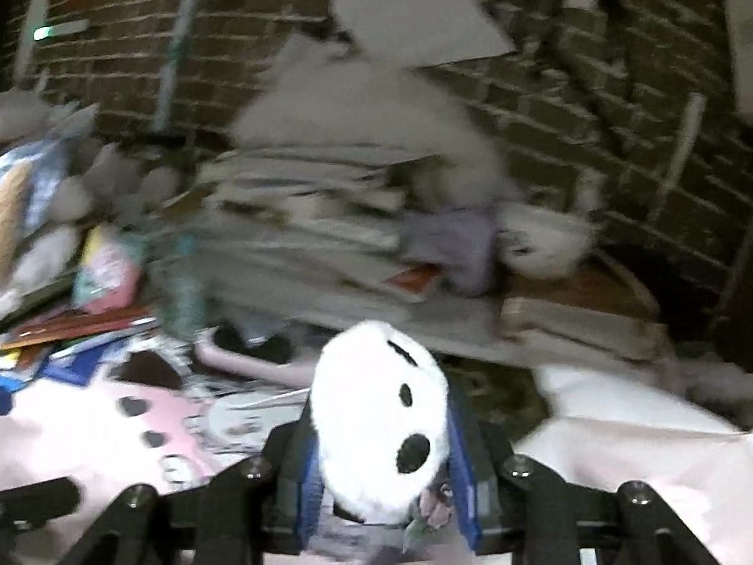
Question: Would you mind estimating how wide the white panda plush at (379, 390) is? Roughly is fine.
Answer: Roughly 3 centimetres.

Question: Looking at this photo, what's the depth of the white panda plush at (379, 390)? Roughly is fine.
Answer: Roughly 10 centimetres.

